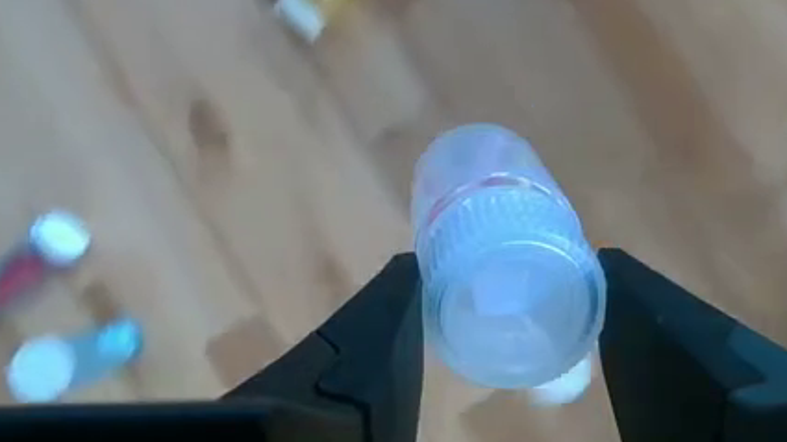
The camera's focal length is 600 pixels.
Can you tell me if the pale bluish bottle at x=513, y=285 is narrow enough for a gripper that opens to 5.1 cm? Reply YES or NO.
YES
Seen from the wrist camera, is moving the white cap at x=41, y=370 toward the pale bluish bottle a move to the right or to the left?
Right
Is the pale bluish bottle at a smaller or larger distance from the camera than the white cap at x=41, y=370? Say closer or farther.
Closer
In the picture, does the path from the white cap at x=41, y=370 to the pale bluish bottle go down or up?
Up
